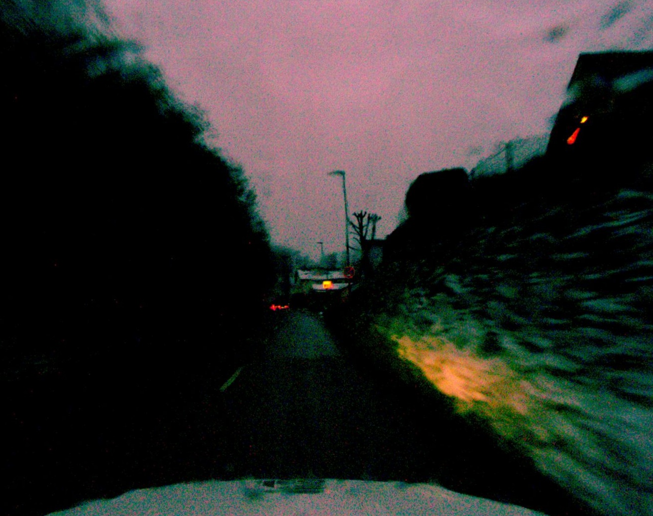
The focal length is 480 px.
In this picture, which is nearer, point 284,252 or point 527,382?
point 527,382

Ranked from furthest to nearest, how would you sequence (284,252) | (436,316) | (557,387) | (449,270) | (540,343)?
(284,252) → (449,270) → (436,316) → (540,343) → (557,387)

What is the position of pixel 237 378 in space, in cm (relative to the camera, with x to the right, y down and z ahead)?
(-176, 240, 948)

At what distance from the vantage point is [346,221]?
23.9 metres

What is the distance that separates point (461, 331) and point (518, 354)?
157cm

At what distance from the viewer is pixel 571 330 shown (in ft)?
16.8

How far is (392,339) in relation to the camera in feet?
30.9

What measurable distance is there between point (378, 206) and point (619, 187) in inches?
682

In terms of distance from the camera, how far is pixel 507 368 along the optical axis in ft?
17.7

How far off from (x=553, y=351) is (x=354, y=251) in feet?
61.9

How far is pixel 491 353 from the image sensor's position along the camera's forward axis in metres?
5.82

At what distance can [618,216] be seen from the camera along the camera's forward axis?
6.06m

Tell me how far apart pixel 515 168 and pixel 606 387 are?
675cm

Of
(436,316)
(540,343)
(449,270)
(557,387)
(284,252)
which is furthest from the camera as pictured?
(284,252)

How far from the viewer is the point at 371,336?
448 inches

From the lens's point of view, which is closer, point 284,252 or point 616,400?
point 616,400

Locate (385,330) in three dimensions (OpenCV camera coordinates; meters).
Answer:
(1.25, 1.52, 10.20)

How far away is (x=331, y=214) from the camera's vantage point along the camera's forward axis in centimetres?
2381

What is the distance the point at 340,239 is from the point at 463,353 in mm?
17620

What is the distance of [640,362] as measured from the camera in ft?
13.3

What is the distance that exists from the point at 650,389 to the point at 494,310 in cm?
316

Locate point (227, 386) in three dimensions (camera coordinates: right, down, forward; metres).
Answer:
(-1.78, 2.30, 8.50)
